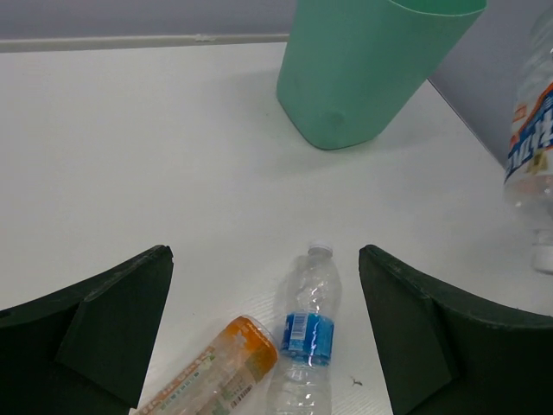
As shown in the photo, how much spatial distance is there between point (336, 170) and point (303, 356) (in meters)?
0.318

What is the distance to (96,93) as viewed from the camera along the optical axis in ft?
1.703

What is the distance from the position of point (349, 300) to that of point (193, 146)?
0.321 meters

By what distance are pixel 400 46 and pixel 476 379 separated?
0.426m

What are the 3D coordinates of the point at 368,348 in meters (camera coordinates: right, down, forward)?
(0.114, 0.174, 0.430)

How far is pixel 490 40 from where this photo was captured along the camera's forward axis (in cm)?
72.8

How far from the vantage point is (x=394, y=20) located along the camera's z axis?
37.7cm

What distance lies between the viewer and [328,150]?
59.0 centimetres

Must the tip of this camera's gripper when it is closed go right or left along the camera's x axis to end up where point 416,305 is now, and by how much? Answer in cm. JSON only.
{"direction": "right", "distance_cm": 4.2}

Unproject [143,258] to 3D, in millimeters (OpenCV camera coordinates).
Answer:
(-50, 17, 124)

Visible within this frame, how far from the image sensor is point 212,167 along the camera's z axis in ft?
1.661

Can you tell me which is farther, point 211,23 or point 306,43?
point 211,23

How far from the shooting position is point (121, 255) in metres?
0.405

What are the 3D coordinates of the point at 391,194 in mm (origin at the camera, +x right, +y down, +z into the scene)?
(194, -32, 580)

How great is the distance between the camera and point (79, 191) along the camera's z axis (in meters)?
0.432

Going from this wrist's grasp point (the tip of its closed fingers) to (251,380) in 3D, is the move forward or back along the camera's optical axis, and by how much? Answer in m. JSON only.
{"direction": "forward", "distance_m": 0.180}

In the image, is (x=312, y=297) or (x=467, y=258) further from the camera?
(x=467, y=258)

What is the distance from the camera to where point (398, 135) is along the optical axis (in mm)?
667

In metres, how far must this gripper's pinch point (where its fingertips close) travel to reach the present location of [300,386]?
0.266

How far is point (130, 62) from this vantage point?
57.2 cm

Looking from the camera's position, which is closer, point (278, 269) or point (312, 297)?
point (312, 297)

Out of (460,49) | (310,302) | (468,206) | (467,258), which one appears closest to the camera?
(310,302)

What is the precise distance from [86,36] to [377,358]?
696mm

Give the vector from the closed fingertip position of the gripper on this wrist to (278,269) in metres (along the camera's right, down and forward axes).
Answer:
(0.005, 0.059, 0.301)

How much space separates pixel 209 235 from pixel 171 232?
0.160 ft

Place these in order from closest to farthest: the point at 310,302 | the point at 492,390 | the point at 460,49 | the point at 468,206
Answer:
1. the point at 492,390
2. the point at 310,302
3. the point at 468,206
4. the point at 460,49

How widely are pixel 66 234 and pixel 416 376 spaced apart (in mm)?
425
